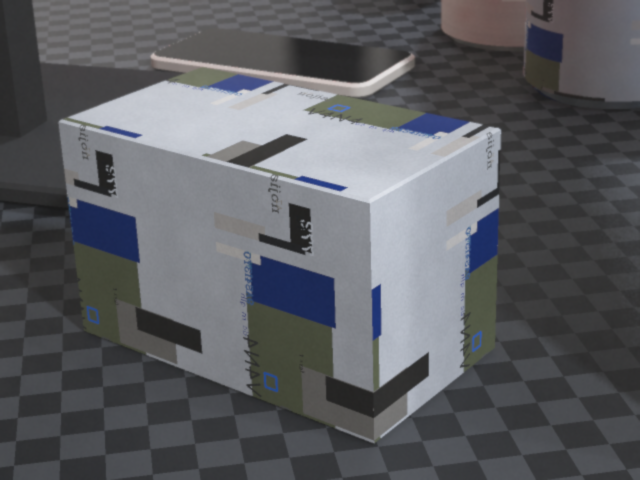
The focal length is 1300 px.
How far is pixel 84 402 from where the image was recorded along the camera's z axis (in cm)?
41.6

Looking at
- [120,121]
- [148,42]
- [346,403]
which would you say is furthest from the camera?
[148,42]

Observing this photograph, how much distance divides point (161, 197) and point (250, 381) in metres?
0.065

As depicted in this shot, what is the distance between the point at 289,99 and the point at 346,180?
7.7 cm

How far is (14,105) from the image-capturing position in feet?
2.008

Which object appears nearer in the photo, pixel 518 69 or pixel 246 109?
pixel 246 109

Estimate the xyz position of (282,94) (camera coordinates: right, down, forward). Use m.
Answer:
(-0.013, -0.050, 0.442)

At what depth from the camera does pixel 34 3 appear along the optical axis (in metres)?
0.900

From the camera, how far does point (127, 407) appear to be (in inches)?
16.23

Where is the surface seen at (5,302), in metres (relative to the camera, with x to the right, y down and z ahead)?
(-0.117, 0.023, 0.482)

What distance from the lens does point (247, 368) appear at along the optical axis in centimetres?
41.1

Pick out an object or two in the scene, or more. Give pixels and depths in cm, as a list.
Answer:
- box (288, 241): 38.0 cm

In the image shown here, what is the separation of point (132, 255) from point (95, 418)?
0.182 feet

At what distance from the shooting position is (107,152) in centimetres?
41.6

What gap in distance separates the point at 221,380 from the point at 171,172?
7.1 centimetres

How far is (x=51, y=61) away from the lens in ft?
2.523

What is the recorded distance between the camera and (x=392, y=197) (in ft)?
1.194
